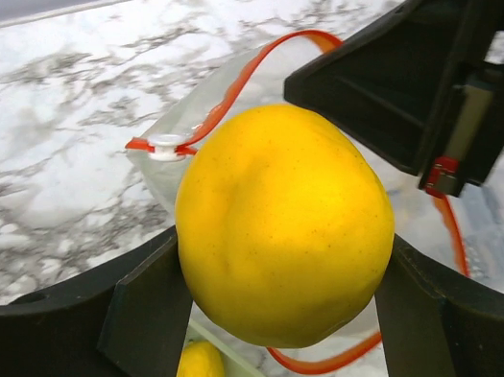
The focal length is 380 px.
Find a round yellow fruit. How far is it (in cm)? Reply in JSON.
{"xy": [284, 223], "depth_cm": 9.5}
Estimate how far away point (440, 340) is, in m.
0.074
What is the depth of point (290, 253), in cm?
9.4
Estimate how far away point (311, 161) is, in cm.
10.2
